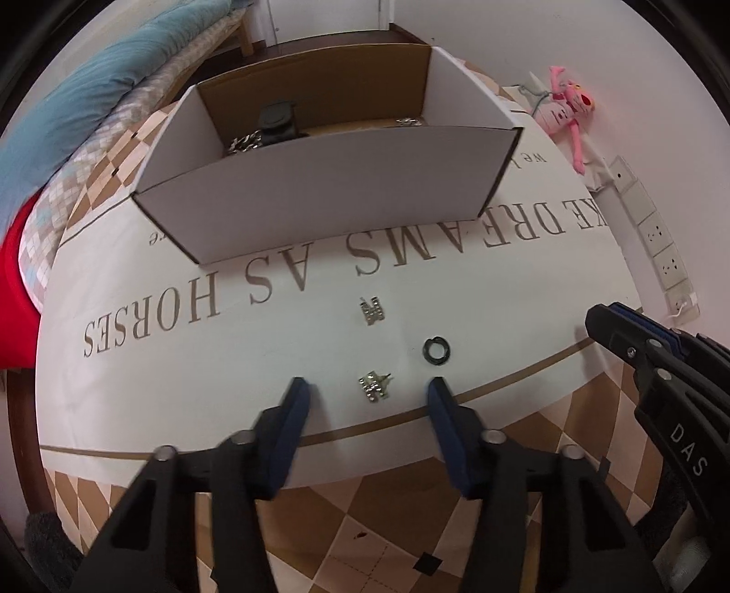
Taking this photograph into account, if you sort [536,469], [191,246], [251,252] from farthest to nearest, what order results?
[251,252] > [191,246] > [536,469]

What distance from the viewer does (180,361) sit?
0.431ft

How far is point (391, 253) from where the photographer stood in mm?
150

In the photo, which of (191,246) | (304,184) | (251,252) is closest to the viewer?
(304,184)

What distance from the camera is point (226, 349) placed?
0.134 m

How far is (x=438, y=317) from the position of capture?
0.138 meters

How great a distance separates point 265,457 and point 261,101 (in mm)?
220

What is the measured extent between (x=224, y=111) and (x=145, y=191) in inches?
4.71

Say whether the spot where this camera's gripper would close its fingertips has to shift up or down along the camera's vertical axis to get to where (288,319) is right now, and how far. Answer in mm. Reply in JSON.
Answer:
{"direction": "up", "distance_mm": 30}

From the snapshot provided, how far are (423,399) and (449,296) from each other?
5.4cm

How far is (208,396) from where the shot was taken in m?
0.125

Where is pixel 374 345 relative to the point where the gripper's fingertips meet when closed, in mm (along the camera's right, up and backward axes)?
(4, 18, -3)

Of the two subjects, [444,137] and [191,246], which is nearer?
[444,137]

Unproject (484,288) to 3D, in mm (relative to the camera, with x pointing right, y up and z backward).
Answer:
(64, 12, -143)

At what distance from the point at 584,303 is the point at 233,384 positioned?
0.211 metres

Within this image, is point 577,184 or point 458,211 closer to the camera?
point 458,211

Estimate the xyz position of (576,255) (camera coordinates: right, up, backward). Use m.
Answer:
(0.144, 0.037, -0.150)

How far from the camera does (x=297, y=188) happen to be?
0.367 feet

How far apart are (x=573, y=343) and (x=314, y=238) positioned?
16.3 centimetres

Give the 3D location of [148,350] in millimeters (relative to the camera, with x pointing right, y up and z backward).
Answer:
(-134, -25, -133)

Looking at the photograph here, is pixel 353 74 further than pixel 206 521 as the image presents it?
Yes

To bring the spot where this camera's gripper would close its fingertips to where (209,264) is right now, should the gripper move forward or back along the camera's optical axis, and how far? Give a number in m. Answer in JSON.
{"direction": "forward", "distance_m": 0.020}

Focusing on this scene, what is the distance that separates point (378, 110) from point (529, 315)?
188mm

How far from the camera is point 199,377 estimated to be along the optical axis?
0.421ft

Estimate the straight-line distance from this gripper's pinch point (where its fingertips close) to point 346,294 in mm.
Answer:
45

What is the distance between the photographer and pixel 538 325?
135mm

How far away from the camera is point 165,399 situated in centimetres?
12.4
